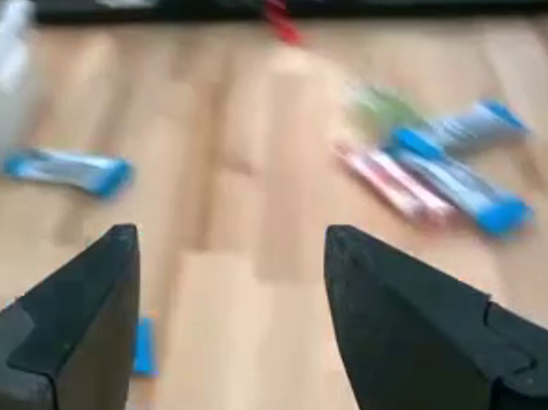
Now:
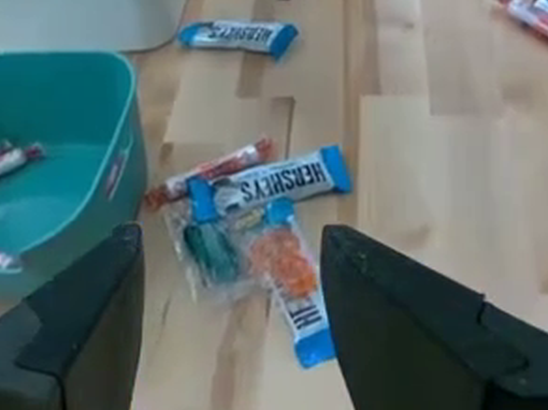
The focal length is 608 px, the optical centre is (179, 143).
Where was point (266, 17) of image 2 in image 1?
[101, 150]
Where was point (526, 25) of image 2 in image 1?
[363, 180]
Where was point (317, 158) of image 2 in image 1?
hidden
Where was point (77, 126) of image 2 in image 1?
out of view
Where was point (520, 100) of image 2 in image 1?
hidden
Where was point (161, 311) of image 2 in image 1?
out of view
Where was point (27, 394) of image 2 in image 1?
on the gripper
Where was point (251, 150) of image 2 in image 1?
hidden
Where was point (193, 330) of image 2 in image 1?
out of view
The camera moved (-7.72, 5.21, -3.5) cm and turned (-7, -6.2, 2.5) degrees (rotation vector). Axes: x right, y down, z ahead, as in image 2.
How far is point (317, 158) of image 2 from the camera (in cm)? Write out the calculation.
In image 1: hidden, so can't triangulate
Depth by eye ~ 36.8 cm
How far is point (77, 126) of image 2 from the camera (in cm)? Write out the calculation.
In image 1: out of view, so can't triangulate
Depth by eye ~ 41.4 cm
